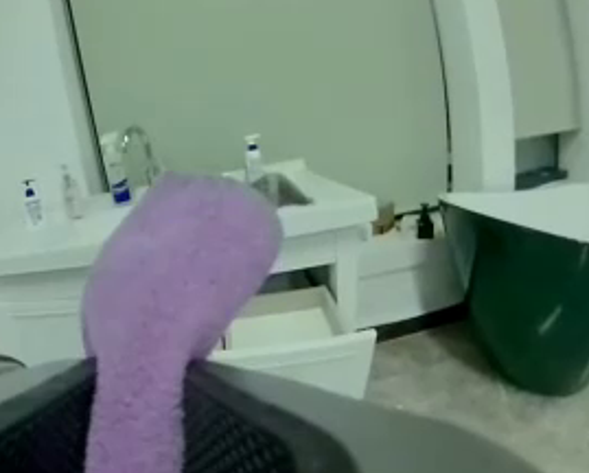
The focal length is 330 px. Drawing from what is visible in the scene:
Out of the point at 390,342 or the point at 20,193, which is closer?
the point at 20,193

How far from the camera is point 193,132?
47.63 inches

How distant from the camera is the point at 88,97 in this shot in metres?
1.027

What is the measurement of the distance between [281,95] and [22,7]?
40.99 inches

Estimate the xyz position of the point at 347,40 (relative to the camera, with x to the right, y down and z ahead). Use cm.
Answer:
(26.3, -76.9, 128.8)

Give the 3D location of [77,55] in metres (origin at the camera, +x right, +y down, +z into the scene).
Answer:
(-0.776, -0.707, 0.957)

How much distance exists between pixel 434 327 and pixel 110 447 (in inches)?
67.29

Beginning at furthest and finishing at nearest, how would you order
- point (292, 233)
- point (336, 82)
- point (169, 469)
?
point (336, 82)
point (292, 233)
point (169, 469)

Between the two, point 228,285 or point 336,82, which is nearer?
point 228,285

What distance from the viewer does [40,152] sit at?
0.882 meters

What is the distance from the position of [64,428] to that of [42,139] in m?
1.183

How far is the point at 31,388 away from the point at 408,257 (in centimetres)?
148.3

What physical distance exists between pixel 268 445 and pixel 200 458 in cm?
3.7

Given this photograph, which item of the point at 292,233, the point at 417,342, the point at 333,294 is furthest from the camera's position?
the point at 417,342

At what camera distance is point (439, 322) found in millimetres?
1612

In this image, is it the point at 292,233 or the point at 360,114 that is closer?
the point at 292,233

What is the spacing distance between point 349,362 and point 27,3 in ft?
4.629

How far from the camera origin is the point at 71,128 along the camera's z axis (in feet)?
2.938

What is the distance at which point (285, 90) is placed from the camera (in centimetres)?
127.5

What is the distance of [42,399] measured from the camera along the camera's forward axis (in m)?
0.064

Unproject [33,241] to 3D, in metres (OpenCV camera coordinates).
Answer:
(-0.637, 0.032, 0.654)

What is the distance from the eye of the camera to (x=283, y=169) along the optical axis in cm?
114.9

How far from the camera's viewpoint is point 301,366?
2.022ft
